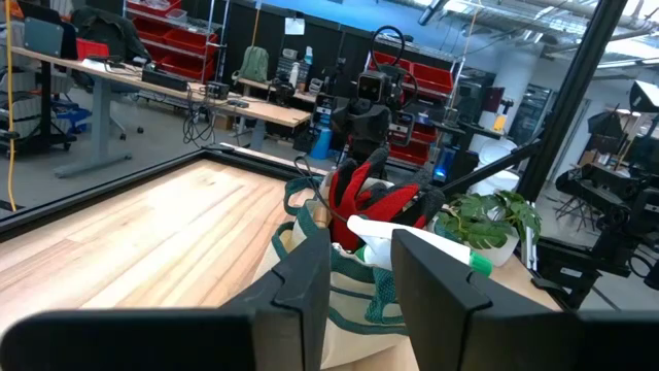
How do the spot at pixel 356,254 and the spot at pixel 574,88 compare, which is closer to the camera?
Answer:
The spot at pixel 356,254
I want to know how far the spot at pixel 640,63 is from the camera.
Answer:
157.1 inches
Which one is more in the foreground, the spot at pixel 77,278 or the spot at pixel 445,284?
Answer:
The spot at pixel 445,284
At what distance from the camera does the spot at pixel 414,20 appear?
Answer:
181.0 inches
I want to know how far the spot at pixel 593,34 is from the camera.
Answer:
24.7 inches
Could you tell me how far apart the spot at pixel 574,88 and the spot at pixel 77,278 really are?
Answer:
33.5 inches
